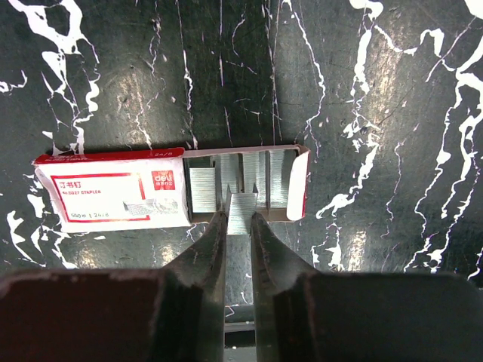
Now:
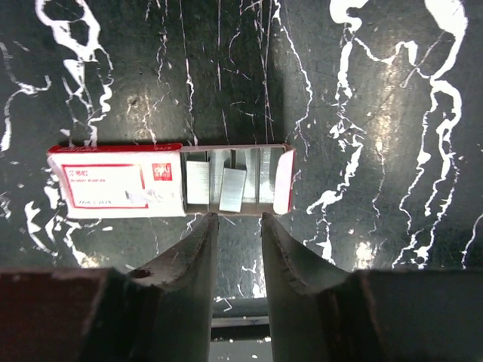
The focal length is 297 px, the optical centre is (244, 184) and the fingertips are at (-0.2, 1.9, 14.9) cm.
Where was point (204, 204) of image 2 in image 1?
[211, 212]
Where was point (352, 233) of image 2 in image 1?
[363, 237]
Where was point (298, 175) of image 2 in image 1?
[308, 178]
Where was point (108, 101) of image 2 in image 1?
[95, 99]
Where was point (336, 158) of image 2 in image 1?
[349, 159]
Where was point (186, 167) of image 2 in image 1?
[190, 174]
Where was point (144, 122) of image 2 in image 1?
[137, 122]
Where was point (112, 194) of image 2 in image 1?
[108, 206]
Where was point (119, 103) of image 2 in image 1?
[108, 102]
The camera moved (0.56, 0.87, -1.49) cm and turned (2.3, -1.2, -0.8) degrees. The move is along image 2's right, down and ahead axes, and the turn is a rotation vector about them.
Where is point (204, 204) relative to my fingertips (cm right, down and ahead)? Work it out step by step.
In image 1: (211, 212)
Lens distortion: small
With the camera's turn undone = (211, 212) rotated by (-2.3, 1.2, 0.8) degrees = (217, 224)
Parallax in y = 224 - 204 = 20 px
Pixels from centre = 224 - 184 = 40 px
Depth = (focal length * move down - pixels from centre * move ahead) / parallax = (297 * 0.87 - 40 * (-1.49)) / 20 = (258.39 - (-59.6)) / 20 = 317.99 / 20 = 15.9 cm
Right of the camera = (x - centre x) * depth / focal length = (204 - 244) * 15.9 / 297 = -2.1 cm
Down from the camera = (y - centre y) * depth / focal length = (204 - 184) * 15.9 / 297 = 1.1 cm
From the fingertips = (right, down, depth) - fingertips = (-2.1, 1.1, 15.9) - (-0.2, 1.9, 14.9) = (-1.9, -0.8, 1.0) cm
Between the fingers? maybe
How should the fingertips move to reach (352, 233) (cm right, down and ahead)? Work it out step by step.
In image 1: (363, 237)
Lens distortion: small
With the camera's turn undone = (363, 237) rotated by (-2.3, 1.2, 0.8) degrees = (370, 252)
Parallax in y = 252 - 233 = 19 px
Pixels from centre = 252 - 184 = 68 px
Depth = (focal length * move down - pixels from centre * move ahead) / parallax = (297 * 0.87 - 68 * (-1.49)) / 19 = (258.39 - (-101.32)) / 19 = 359.71 / 19 = 18.9 cm
Right of the camera = (x - centre x) * depth / focal length = (352 - 244) * 18.9 / 297 = 6.9 cm
Down from the camera = (y - centre y) * depth / focal length = (233 - 184) * 18.9 / 297 = 3.1 cm
From the fingertips = (right, down, depth) - fingertips = (6.9, 3.1, 18.9) - (-0.2, 1.9, 14.9) = (7.1, 1.2, 4.0) cm
Between the fingers? no
